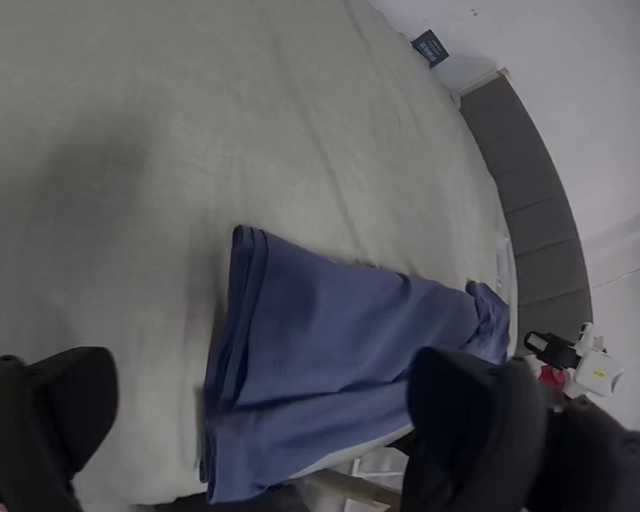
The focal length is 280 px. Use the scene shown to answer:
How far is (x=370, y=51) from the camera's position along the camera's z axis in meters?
0.378

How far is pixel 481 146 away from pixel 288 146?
117.2cm

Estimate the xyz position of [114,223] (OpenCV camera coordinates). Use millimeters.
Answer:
(-88, -12, 99)

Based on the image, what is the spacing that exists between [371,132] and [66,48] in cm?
27.9

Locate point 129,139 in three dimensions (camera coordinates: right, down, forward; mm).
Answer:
(-91, -55, 106)

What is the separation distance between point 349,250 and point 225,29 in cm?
19.7

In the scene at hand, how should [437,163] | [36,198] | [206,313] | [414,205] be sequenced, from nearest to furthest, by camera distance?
1. [36,198]
2. [206,313]
3. [414,205]
4. [437,163]

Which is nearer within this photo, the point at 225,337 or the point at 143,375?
the point at 143,375

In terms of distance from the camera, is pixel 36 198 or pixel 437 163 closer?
pixel 36 198

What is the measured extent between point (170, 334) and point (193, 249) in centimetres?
4.2

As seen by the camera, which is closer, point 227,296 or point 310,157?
point 227,296

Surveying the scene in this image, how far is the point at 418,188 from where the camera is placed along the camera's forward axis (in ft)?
1.147

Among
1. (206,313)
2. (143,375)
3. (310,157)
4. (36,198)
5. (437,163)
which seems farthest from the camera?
(437,163)

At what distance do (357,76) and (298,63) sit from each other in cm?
11.8

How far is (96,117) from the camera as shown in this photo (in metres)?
0.093

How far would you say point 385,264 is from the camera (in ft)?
0.822

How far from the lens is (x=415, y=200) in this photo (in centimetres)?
33.2

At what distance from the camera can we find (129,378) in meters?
0.097

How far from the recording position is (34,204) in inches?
2.84

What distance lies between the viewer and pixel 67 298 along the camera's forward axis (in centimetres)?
8.2

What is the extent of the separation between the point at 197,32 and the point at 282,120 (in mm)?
92

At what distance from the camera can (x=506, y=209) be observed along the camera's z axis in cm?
92.1

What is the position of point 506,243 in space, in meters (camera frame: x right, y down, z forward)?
(0.597, -0.016, 0.794)
